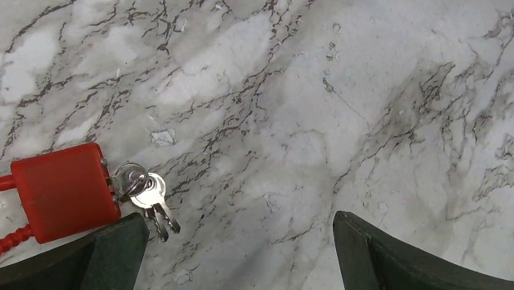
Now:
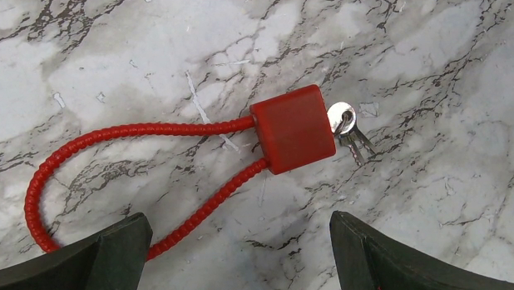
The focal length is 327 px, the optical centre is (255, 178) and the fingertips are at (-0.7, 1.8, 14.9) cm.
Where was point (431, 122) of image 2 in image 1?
[238, 140]
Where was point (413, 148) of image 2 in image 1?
[224, 171]
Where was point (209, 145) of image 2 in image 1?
out of view
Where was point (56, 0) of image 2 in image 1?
out of view
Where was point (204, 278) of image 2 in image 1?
out of view
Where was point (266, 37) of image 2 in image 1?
[17, 73]
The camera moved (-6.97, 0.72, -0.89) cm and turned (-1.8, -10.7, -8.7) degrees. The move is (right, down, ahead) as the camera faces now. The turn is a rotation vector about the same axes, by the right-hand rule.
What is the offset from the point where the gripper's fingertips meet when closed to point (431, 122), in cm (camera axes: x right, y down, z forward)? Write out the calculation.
In image 1: (238, 140)
Lens distortion: small
With the camera's turn undone = (238, 140) rotated by (1.8, 10.7, 8.7) degrees = (306, 132)
Parallax in x = 306 − 431 = -125 px
Pixels from centre = 306 − 255 = 51 px
Depth = (focal length × move right − pixels from centre × move ahead) ÷ parallax = (327 × (-6.97) − 51 × (-0.89)) ÷ (-125) = (-2279.19 − (-45.39)) ÷ (-125) = -2233.8 ÷ (-125) = 17.9 cm
Right of the camera = (x − centre x) × depth ÷ focal length = (431 − 255) × 17.9 ÷ 327 = 9.6 cm
Down from the camera = (y − centre y) × depth ÷ focal length = (122 − 178) × 17.9 ÷ 327 = -3.1 cm
From the fingertips = (right, down, depth) − fingertips = (9.6, -3.1, 17.9) − (-0.7, 1.8, 14.9) = (10.3, -4.9, 3.0) cm
Would closing now pinch that exact spot? no
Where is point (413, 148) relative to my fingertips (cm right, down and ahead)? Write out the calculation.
In image 1: (224, 171)
Lens distortion: small
With the camera's turn undone = (224, 171) rotated by (1.8, 10.7, 8.7) degrees = (287, 161)
Parallax in x = 287 − 413 = -126 px
Pixels from centre = 287 − 255 = 32 px
Depth = (focal length × move right − pixels from centre × move ahead) ÷ parallax = (327 × (-6.97) − 32 × (-0.89)) ÷ (-126) = (-2279.19 − (-28.48)) ÷ (-126) = -2250.71 ÷ (-126) = 17.9 cm
Right of the camera ≈ 8.8 cm
Down from the camera ≈ -1.6 cm
From the fingertips = (right, down, depth) − fingertips = (8.8, -1.6, 17.9) − (-0.7, 1.8, 14.9) = (9.5, -3.4, 3.0) cm
Would closing now pinch that exact spot? no
